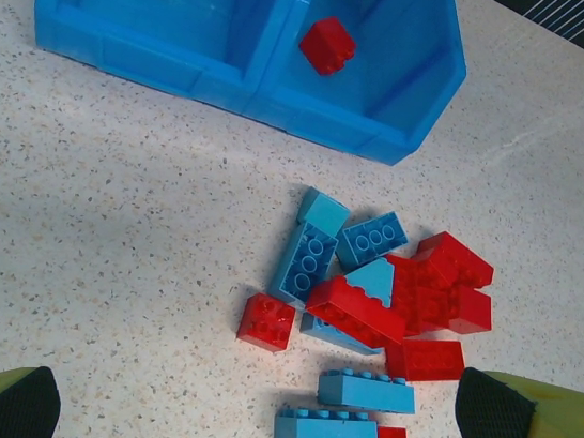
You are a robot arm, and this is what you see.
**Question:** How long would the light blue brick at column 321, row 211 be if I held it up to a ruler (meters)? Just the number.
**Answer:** 0.039

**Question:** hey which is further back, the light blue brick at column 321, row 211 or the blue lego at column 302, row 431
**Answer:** light blue brick

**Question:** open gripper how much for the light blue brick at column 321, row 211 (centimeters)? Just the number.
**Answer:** 2.6

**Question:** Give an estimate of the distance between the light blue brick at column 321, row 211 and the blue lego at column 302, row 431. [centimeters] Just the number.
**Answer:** 16.2

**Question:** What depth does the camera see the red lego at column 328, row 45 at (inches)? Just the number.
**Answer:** 15.5

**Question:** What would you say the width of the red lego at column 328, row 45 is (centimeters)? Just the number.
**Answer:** 4.4

